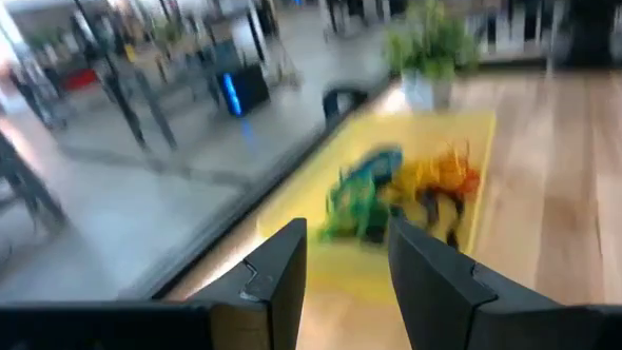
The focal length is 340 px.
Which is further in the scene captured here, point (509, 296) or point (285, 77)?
point (285, 77)

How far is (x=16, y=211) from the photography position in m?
2.895

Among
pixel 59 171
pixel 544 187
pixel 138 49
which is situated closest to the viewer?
pixel 544 187

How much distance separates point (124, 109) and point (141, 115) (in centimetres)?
21.2

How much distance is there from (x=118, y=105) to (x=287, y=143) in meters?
2.096

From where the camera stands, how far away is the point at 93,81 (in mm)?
3758

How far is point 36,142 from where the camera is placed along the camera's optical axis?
163.90 inches

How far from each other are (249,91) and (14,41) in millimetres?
2353

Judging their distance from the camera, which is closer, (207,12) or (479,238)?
(479,238)

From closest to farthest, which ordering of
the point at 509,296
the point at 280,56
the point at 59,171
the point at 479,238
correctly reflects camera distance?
the point at 509,296, the point at 479,238, the point at 59,171, the point at 280,56

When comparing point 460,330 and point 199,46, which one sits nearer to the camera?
point 460,330

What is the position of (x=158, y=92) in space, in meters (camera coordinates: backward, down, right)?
(-3.544, -0.848, -1.558)

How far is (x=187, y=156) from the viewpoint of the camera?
126.58 inches

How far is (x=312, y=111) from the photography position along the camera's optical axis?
3.424 meters

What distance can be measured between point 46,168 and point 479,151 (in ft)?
15.618

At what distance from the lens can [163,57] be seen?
3.575 metres

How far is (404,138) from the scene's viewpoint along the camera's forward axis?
0.464 metres

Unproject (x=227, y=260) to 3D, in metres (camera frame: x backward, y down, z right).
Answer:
(-0.387, 0.097, -0.094)

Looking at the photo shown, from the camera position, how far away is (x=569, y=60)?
57.6 centimetres

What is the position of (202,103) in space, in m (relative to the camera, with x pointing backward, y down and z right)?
(-4.429, -0.913, -1.382)

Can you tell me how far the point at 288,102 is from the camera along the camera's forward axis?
151.16 inches

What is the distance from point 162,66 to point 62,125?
2.042 metres

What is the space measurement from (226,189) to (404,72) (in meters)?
2.080
